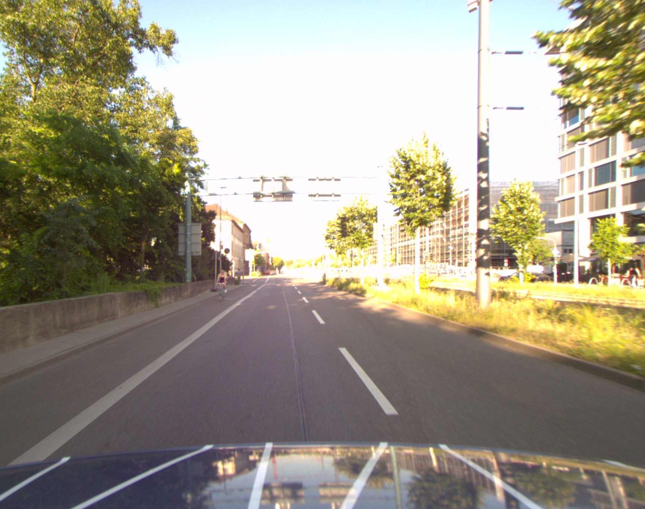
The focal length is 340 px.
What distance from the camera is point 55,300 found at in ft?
28.0

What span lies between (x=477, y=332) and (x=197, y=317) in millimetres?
8504

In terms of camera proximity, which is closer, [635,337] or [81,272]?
[635,337]

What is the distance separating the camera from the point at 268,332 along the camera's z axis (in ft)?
28.3

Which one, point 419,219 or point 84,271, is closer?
point 84,271

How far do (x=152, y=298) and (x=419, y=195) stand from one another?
38.4 ft

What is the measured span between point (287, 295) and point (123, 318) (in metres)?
11.8

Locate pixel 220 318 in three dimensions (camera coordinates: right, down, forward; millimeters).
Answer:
(-3548, 2185, 11041)

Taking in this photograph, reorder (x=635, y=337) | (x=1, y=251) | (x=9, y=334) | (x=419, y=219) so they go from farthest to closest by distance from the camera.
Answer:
(x=419, y=219) → (x=1, y=251) → (x=635, y=337) → (x=9, y=334)

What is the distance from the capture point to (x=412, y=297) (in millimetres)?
13907

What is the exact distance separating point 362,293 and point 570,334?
11.5 metres

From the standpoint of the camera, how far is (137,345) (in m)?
6.98

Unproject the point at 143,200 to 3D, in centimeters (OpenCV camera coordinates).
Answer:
(-845, -252, 1484)

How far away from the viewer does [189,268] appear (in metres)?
18.6

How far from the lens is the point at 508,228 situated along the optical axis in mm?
26674

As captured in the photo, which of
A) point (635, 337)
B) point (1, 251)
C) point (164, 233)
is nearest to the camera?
point (635, 337)

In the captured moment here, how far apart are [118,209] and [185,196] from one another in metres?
7.45

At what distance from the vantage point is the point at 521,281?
26.5m

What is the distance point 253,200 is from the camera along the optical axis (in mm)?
19573

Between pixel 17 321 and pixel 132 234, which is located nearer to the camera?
pixel 17 321

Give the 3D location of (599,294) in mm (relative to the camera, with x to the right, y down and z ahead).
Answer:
(12754, 2007, 18274)

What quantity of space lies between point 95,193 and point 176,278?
8.70 m

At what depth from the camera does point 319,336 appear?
27.4 ft
